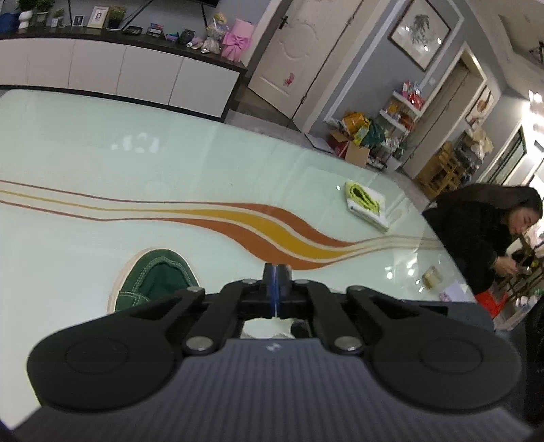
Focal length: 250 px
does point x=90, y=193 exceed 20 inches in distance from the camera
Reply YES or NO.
NO
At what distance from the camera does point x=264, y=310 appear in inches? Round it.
4 inches
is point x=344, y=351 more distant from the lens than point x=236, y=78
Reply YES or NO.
NO
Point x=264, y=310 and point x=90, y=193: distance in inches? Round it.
13 inches
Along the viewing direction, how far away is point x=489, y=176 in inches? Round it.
122 inches
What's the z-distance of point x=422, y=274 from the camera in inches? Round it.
23 inches
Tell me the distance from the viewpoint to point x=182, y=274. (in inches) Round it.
9 inches
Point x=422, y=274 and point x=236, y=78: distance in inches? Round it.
60 inches
